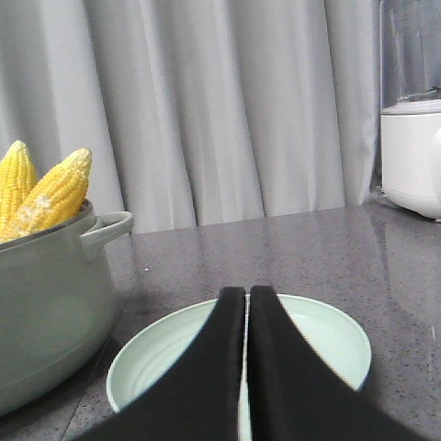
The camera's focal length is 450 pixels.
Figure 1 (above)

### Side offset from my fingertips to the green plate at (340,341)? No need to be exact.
79 mm right

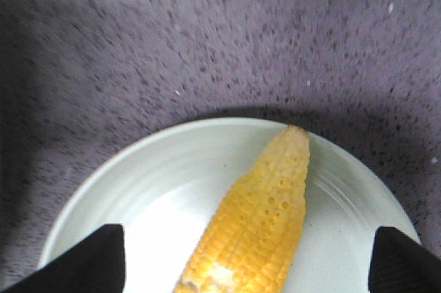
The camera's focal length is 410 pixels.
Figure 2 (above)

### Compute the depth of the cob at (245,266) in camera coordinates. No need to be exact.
164 mm

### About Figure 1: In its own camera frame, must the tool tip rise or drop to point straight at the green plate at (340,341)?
Down

